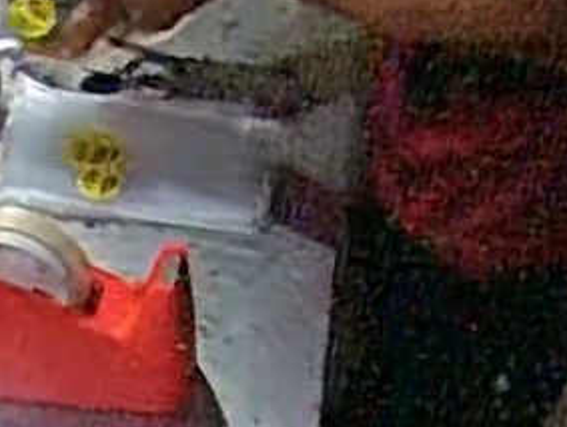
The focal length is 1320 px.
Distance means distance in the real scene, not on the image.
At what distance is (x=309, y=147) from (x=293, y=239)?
0.319 ft

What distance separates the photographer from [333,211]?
947 millimetres

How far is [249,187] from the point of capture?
3.192 feet

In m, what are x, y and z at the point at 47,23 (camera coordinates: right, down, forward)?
(-0.172, -0.139, 0.951)

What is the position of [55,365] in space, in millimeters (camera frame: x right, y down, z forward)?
(-138, 92, 788)

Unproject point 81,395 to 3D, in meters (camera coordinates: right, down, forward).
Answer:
(-0.123, 0.112, 0.796)

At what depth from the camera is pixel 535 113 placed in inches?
35.29

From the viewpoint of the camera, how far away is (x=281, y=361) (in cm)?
85.9

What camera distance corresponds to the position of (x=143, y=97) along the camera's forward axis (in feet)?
3.399

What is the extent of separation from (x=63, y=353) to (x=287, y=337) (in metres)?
0.163

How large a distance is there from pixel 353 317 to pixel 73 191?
0.352m

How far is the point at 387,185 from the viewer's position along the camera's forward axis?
94.9 centimetres

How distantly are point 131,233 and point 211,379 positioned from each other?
0.140 metres

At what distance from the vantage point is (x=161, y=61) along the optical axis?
1087 mm

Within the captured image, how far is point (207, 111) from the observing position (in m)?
1.019

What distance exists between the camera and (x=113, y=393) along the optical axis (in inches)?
31.30

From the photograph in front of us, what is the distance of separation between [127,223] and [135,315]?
0.165 metres
